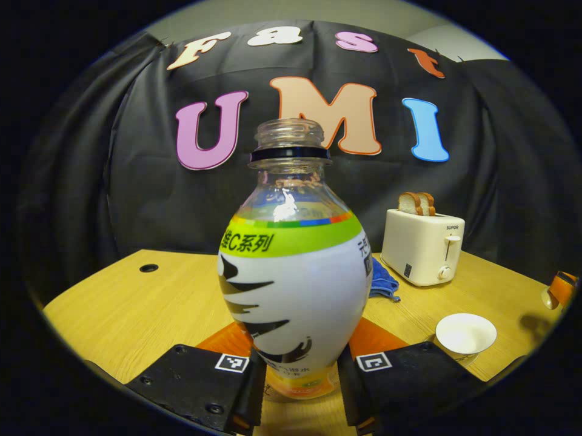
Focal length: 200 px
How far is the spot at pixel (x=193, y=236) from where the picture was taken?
approx. 688mm
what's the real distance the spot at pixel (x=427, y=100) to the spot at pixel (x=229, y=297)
approx. 992mm
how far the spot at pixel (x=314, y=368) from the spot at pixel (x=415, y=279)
approx. 372mm
